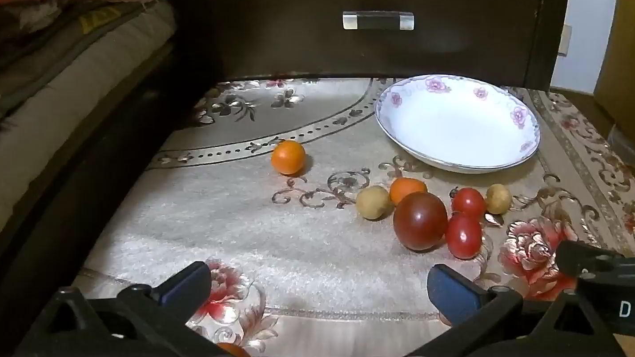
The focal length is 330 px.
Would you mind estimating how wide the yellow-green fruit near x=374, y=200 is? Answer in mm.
approximately 27 mm

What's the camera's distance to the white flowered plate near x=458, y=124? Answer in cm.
approximately 34.8 cm

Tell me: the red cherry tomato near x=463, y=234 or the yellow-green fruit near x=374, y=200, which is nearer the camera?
the red cherry tomato

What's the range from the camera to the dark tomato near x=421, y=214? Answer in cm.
approximately 22.6 cm

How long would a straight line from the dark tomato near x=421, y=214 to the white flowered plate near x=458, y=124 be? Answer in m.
approximately 0.176 m

